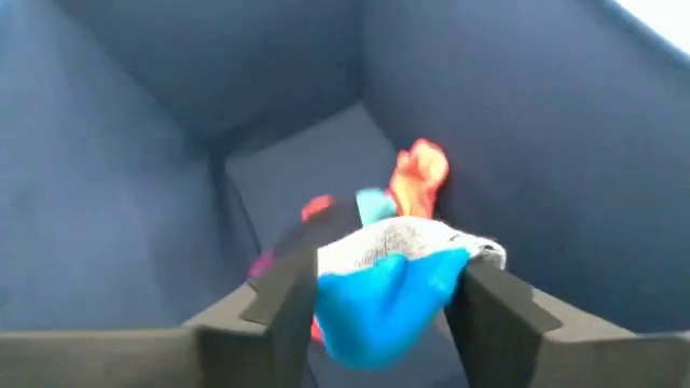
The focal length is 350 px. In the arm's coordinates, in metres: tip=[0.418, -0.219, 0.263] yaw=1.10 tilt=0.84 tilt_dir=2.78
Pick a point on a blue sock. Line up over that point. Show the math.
Blue sock: at (378, 296)
Going straight down, the gripper lands at: (380, 256)
Offset right in the picture ≈ -0.001 m
Offset up in the picture ≈ -0.016 m
Picture right, in the arm's axes = (cos(yaw), sin(yaw)) = (cos(1.10), sin(1.10)) = (0.454, 0.891)
Picture up, in the arm's axes = (-sin(yaw), cos(yaw)) = (-0.891, 0.454)
Move = offset right · picture right + offset up · picture up = -0.001 · (0.454, 0.891) + (-0.016) · (-0.891, 0.454) = (0.014, -0.008) m
Target = tip + move = (0.418, -0.219) + (0.014, -0.008) = (0.432, -0.227) m
Length of the move = √(0.014² + (-0.008)²) = 0.016 m
Lined up already (within 0.02 m)? 0.016 < 0.02, so yes
